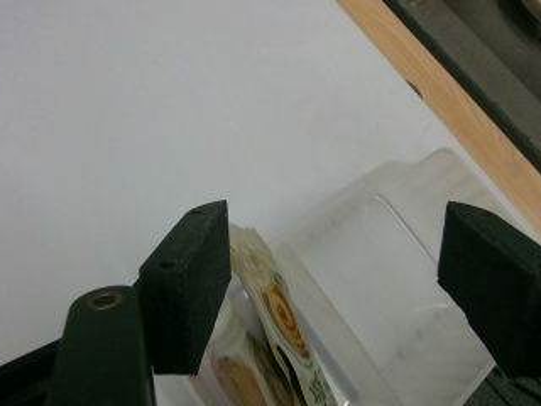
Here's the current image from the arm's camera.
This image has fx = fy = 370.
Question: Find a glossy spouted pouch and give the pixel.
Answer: not in this picture

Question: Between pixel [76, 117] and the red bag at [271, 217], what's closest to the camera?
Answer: no red bag in view

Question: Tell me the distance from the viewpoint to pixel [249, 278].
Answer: about 14.1cm

